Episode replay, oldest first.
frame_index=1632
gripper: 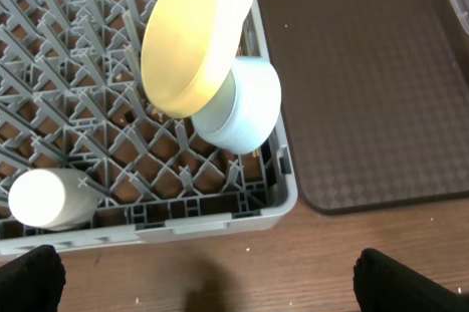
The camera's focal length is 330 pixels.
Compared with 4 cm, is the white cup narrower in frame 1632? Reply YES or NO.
NO.
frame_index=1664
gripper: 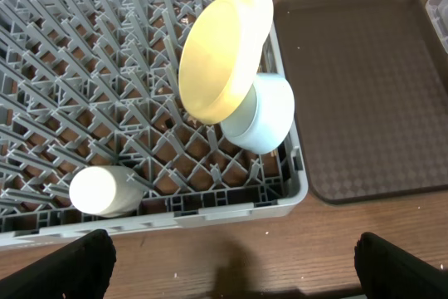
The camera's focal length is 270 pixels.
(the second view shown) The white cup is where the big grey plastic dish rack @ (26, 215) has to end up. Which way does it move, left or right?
Right.
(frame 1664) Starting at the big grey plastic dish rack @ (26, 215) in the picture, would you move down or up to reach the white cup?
Up.
